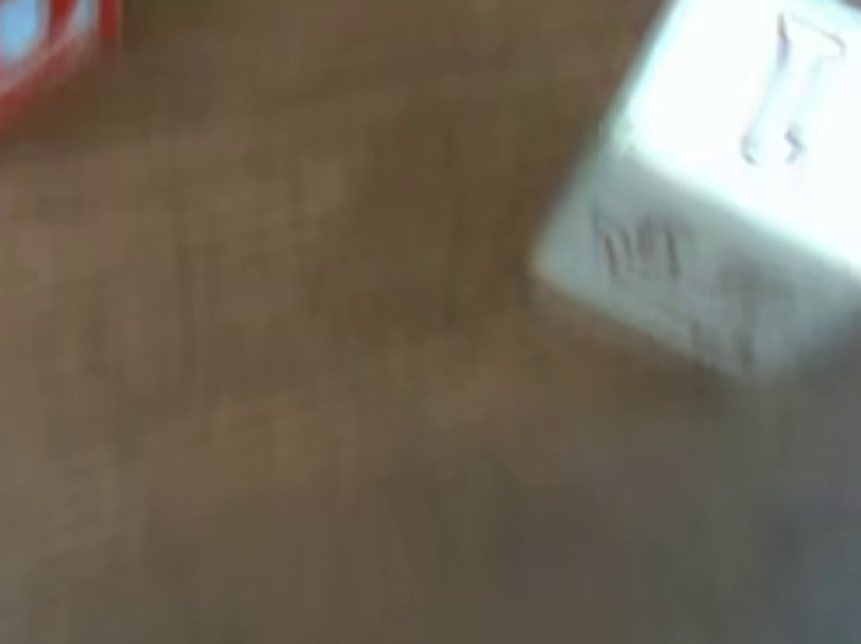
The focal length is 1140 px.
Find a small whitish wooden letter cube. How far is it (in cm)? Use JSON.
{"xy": [736, 222], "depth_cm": 10.9}
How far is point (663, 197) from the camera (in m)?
0.111
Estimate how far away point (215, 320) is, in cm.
13.0
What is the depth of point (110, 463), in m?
0.123
